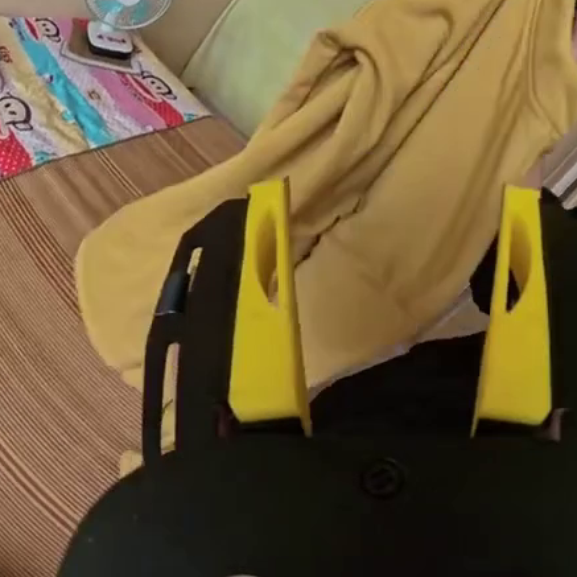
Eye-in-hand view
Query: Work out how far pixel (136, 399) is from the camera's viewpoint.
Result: 84.7 cm
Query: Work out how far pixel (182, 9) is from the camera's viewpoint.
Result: 199.0 cm
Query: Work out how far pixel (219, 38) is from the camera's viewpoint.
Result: 240.3 cm
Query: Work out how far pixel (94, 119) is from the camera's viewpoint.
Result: 127.5 cm
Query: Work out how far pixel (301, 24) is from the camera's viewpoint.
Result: 220.9 cm
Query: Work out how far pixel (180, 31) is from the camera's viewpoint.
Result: 215.1 cm
